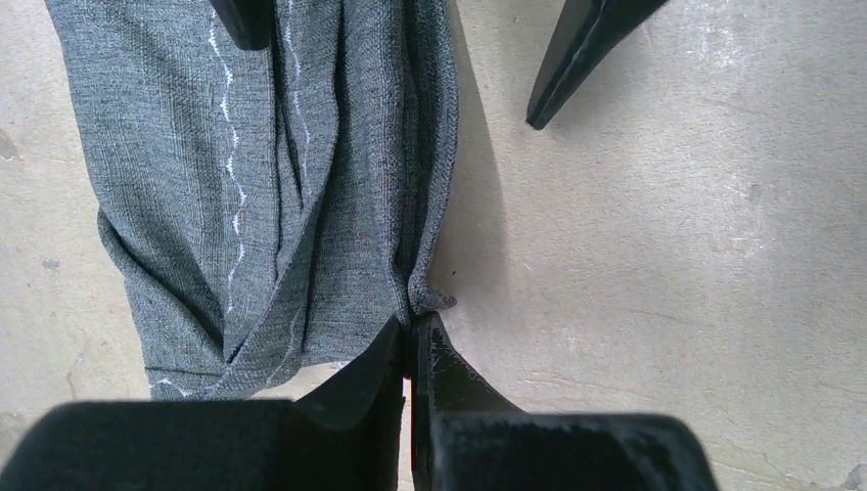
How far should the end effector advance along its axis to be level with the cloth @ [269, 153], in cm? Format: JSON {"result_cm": 5.8}
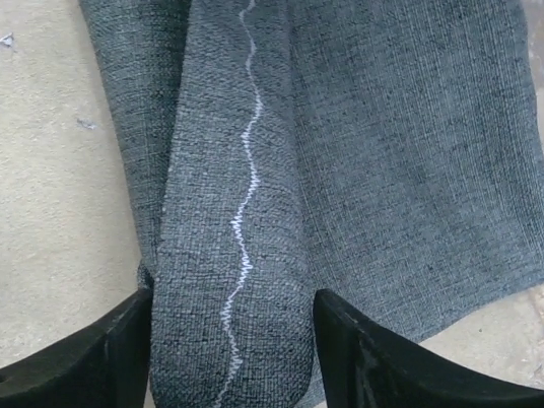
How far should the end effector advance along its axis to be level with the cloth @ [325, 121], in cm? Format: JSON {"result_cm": 6.0}
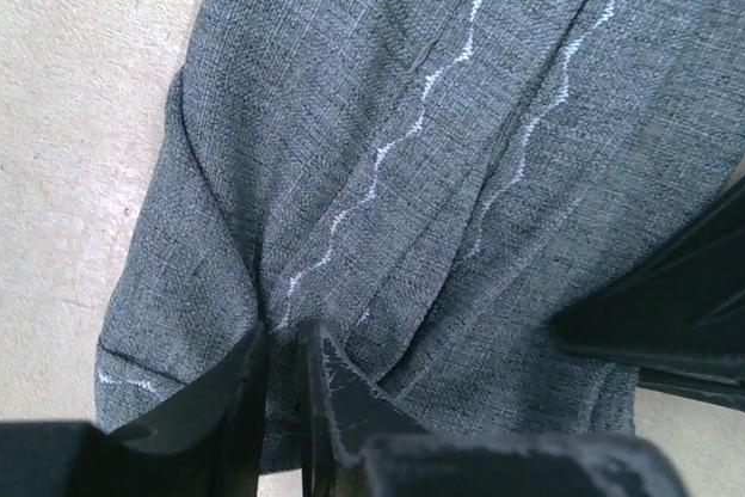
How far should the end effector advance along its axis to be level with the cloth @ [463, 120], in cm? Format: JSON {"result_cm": 3.4}
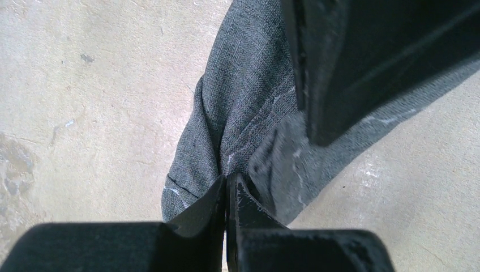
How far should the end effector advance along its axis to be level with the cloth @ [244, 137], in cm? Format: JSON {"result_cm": 2.0}
